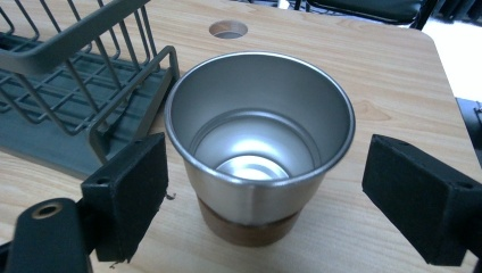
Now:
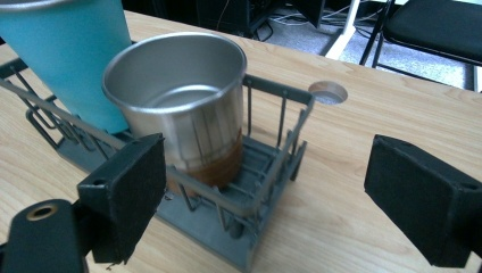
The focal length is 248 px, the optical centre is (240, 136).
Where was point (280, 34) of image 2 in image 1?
hidden
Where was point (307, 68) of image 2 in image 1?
[210, 11]
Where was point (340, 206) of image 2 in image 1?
hidden
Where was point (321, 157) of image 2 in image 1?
hidden
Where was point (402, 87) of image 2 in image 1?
[300, 20]
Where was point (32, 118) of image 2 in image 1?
out of view
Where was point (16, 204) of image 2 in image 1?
out of view
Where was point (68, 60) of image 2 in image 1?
out of view
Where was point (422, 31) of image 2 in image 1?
out of view
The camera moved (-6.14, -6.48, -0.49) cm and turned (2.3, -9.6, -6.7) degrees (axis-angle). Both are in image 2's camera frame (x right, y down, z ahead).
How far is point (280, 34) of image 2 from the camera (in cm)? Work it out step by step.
Same point in image 1: hidden, so can't triangulate
Depth ~ 174.9 cm
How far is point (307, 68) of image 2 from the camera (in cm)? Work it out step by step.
Same point in image 1: (210, 11)
Lens distortion: small
Corrected for the turn = (210, 11) rotated by (-2.3, 9.6, 6.7) degrees = (266, 23)
Disparity in y = 23 - 68 = -45 px
Pixels from centre = 23 - 136 = -113 px
Depth = (focal length * move down - pixels from centre * move ahead) / disparity = (248 * (-6.48) - (-113) * (-0.49)) / (-45) = (-1607.04 - 55.37) / (-45) = -1662.41 / (-45) = 36.9 cm
